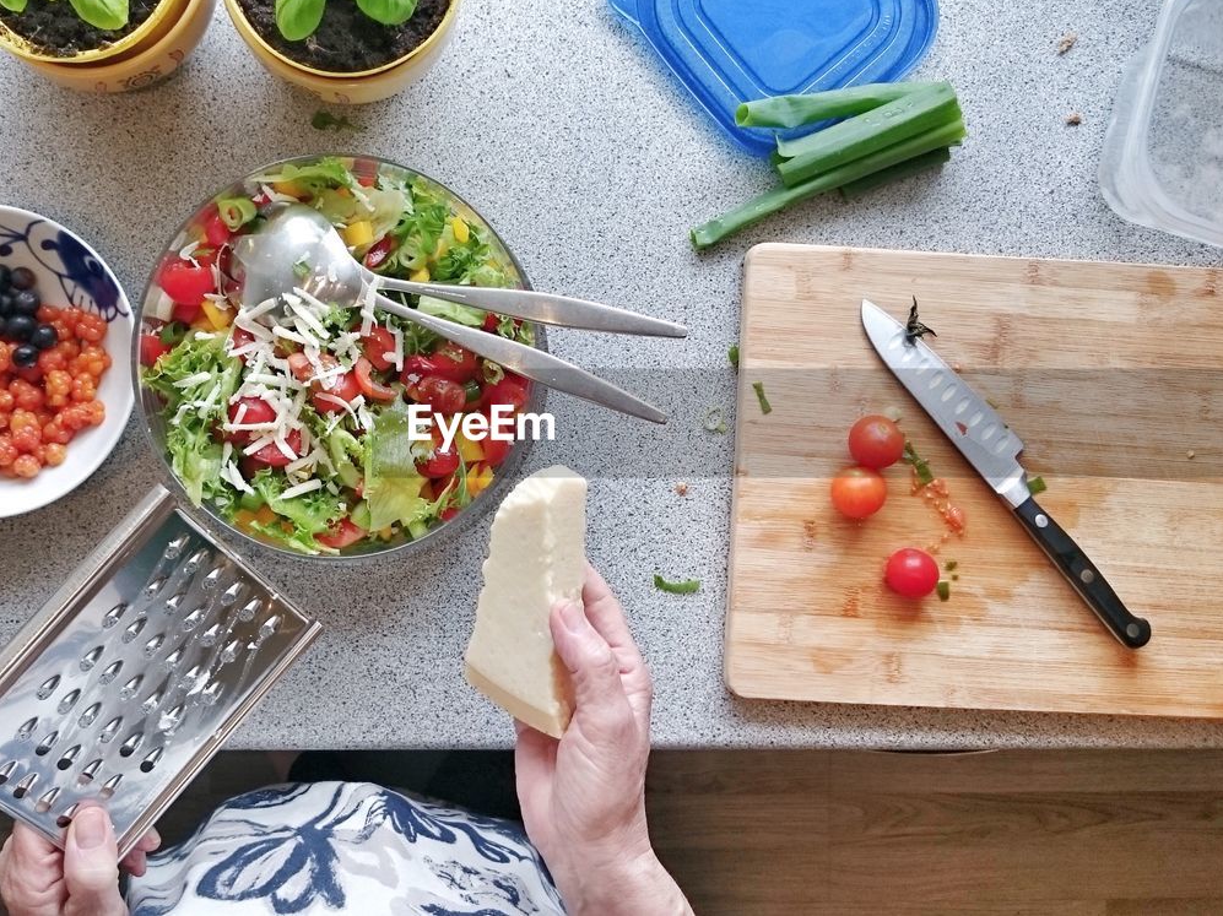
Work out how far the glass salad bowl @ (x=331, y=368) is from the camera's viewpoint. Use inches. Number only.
32.4

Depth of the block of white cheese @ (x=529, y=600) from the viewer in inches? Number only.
31.5

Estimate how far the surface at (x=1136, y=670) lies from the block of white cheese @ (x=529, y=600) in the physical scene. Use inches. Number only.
13.9

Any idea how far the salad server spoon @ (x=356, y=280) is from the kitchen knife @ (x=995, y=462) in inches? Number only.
14.3

